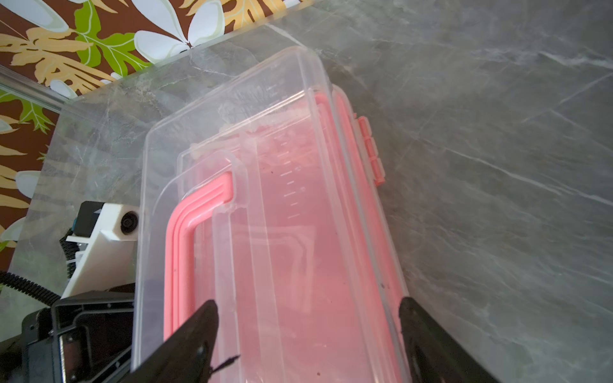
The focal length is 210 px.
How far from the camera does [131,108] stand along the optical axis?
425 mm

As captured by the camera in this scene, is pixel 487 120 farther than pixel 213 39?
No

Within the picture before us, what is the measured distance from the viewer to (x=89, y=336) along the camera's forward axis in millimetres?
151

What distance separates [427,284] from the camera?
0.588 feet

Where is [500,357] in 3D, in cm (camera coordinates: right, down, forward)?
(13.9, 11.2, 15.4)

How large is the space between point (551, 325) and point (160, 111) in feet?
1.757

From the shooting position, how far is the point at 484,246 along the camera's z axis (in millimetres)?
171

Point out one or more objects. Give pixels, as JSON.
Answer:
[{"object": "clear lid", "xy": [232, 109]}]

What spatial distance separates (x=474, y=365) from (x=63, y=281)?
57.7cm

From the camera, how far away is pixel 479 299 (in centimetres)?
16.5

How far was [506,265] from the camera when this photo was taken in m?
0.164

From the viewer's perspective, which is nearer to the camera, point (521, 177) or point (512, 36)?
point (521, 177)

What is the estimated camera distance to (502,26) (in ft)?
0.671

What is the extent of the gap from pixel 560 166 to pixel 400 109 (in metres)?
0.128

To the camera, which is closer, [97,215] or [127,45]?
[97,215]

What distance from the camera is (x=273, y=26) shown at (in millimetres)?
324

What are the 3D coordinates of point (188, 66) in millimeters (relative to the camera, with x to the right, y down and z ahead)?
(-208, -205, 383)

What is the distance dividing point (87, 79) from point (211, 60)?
41.2 cm
